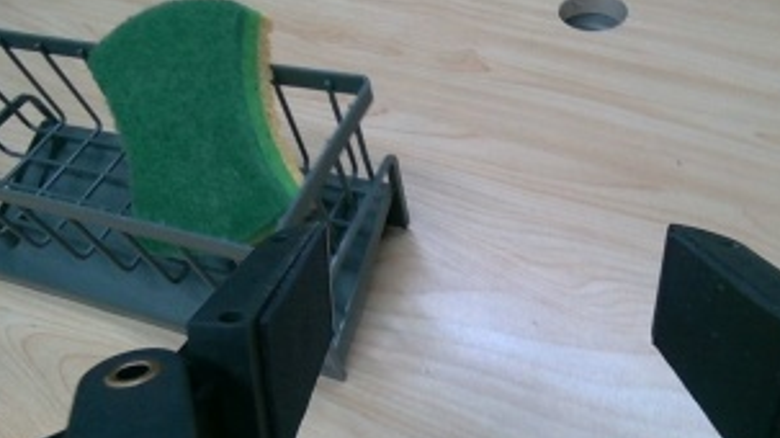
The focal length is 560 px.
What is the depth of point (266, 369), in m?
0.07
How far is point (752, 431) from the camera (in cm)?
7.6
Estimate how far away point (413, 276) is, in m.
0.29
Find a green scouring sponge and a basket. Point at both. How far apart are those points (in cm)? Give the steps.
Green scouring sponge: pixel (178, 65), depth ≈ 21.8 cm
Basket: pixel (16, 168), depth ≈ 30.1 cm
Gap across the image ≈ 13.2 cm
Depth gap = 30.1 - 21.8 = 8.3 cm
Straight-line distance = √(gap across the image² + depth gap²) = √(13.2² + 8.3²) = 15.6 cm
